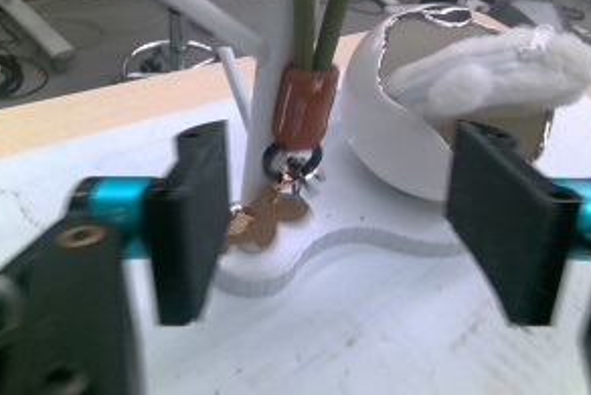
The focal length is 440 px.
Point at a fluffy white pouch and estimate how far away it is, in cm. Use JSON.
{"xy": [521, 71], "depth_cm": 21.5}
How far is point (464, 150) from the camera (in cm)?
10.3
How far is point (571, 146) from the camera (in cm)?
41.4
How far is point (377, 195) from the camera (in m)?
0.296
